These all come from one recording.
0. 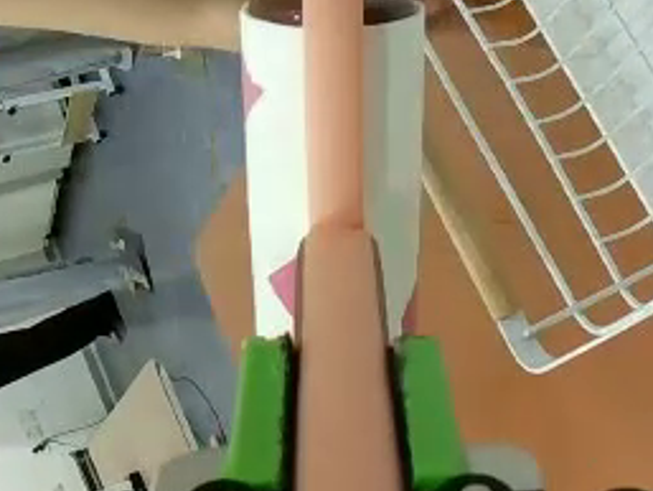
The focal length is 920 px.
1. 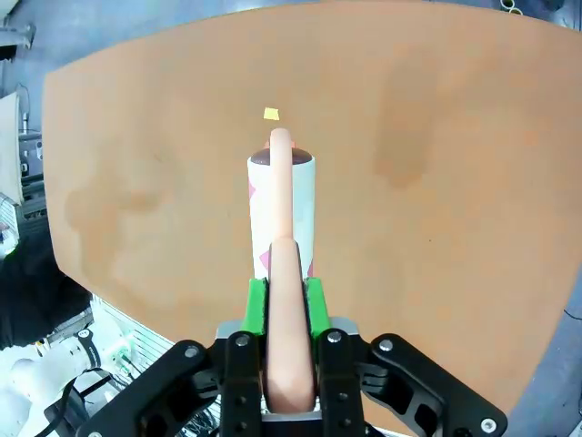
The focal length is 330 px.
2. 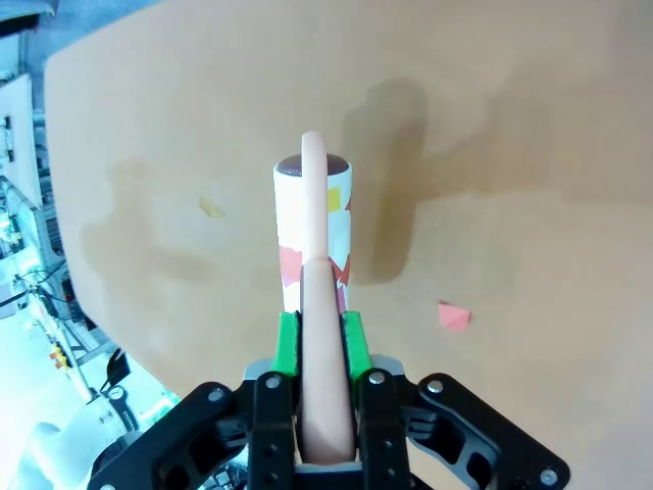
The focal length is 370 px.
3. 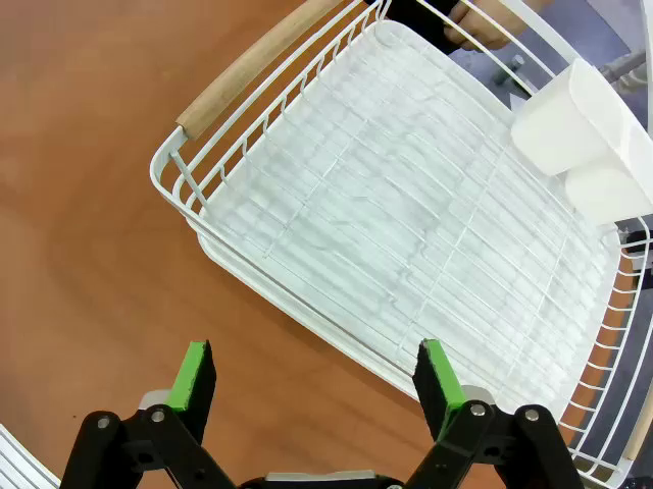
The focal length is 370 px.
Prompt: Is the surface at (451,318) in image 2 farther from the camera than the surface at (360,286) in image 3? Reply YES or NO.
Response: NO

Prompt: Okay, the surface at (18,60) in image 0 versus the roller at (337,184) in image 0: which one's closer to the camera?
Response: the roller at (337,184) in image 0

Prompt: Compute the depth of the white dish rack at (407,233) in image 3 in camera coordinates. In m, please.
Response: around 0.31 m

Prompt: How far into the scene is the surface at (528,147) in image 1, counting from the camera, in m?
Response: around 0.27 m

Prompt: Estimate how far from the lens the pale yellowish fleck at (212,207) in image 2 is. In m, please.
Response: around 0.36 m

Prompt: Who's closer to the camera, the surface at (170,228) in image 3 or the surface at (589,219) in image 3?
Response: the surface at (170,228) in image 3

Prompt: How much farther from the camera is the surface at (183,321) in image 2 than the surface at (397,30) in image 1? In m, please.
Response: 0.16 m

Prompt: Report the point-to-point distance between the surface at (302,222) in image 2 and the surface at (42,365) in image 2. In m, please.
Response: around 3.48 m

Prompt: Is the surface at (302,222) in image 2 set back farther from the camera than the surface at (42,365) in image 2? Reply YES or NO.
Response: NO

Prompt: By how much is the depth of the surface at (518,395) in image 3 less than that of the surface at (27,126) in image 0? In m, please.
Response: 4.27 m

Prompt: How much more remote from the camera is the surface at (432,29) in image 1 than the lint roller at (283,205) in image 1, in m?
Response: around 0.11 m

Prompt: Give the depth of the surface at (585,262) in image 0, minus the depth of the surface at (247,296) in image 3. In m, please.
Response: 0.28 m

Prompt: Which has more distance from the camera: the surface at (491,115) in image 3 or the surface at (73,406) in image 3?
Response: the surface at (491,115) in image 3

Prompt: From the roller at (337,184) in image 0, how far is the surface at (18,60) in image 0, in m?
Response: around 3.07 m

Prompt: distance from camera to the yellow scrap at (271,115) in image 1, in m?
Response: around 0.40 m

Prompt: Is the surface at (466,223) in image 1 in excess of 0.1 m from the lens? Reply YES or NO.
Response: YES

